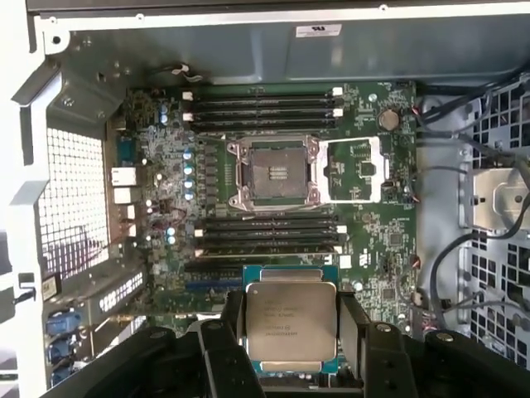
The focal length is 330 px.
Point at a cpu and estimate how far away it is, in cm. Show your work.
Pixel: (291, 322)
Opposite edges: (290, 267), (291, 371)
Size in pixels = sqrt((291 - 290)^2 + (371 - 267)^2) = 104 px
True size: about 4.9 cm
Distance from the camera = focal length * true size / size in pixels = 330 * 4.9 / 104 = 15.5 cm
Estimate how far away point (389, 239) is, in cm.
34.5
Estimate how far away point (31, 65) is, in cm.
18.9
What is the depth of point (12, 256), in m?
0.19
